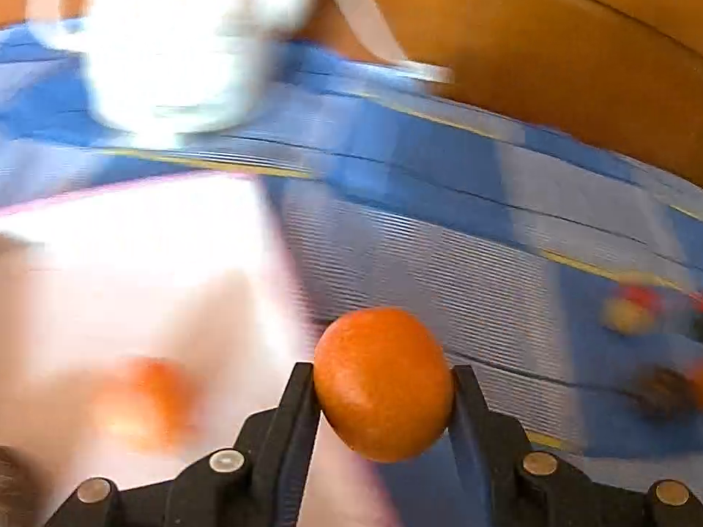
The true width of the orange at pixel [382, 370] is 3.3 centimeters.
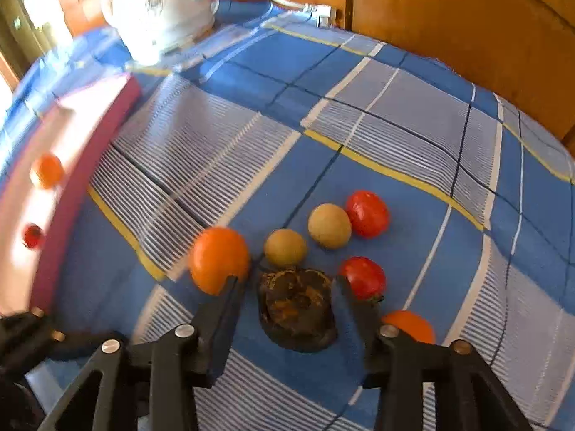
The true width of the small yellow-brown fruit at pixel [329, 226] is 2.6 centimeters.
